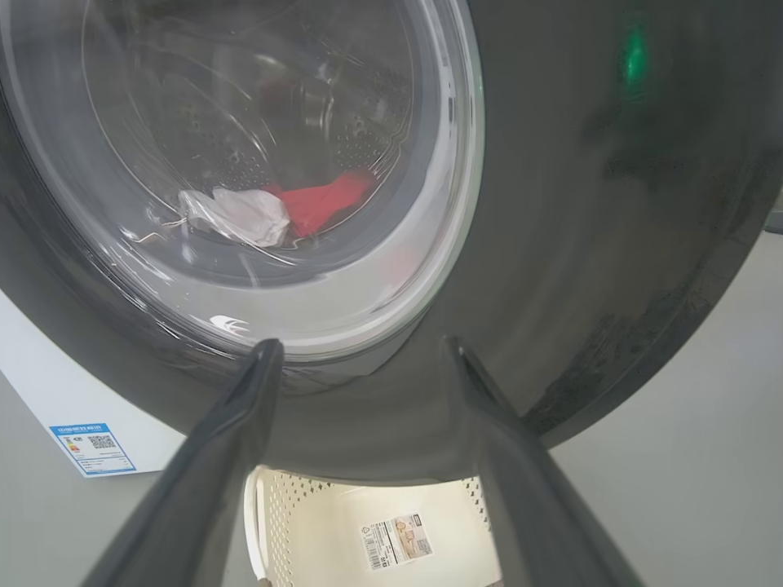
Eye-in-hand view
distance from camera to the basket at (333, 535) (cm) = 52.6
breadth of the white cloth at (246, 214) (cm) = 5.2
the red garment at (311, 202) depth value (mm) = 442
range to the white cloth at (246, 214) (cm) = 44.0
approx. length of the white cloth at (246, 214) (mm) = 110
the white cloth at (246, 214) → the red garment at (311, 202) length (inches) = 2.9
